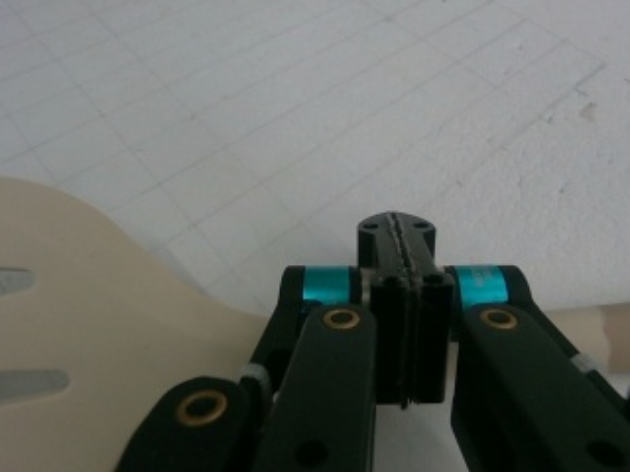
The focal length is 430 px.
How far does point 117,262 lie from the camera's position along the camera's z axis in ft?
0.35

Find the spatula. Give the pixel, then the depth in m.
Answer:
(50, 325), 0.099 m

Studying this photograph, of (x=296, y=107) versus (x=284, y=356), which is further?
(x=296, y=107)

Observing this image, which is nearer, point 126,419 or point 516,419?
point 516,419

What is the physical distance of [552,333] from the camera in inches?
2.70

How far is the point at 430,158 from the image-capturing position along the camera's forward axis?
0.14 metres

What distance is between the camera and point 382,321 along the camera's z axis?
0.243ft

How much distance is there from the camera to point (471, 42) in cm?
17.5

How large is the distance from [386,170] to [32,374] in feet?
0.35

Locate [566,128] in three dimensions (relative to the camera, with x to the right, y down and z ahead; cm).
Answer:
(9.1, -3.9, 14.8)

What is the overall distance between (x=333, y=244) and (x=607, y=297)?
78 mm

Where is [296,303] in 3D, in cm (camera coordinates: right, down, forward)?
(-0.3, 1.2, 7.7)

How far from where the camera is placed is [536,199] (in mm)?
131

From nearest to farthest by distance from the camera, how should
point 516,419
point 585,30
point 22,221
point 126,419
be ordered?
point 516,419
point 126,419
point 22,221
point 585,30

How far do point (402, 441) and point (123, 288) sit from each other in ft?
0.24

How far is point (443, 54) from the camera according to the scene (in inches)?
6.71

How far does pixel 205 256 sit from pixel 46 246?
38mm

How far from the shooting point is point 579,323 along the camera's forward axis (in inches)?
3.63
